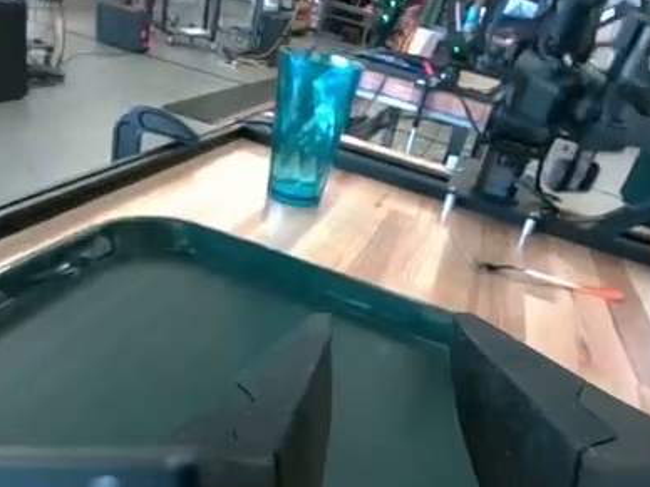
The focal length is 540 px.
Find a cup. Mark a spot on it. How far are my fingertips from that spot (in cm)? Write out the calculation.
Where the fingertips would meet: pixel (399, 341), depth ≈ 11.0 cm
Cup: pixel (317, 74), depth ≈ 53.8 cm
Forward = object depth - fingertip depth = 53.8 - 11.0 = 42.8 cm
Right of the fingertips ≈ -4.1 cm
Down from the fingertips ≈ -19.0 cm
Distance = sqrt(forward^2 + right^2 + down^2) = sqrt(42.8^2 + (-4.1)^2 + (-19.0)^2) = 47.0 cm
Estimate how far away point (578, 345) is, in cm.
46.7
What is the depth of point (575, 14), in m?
0.550
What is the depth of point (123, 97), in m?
3.608
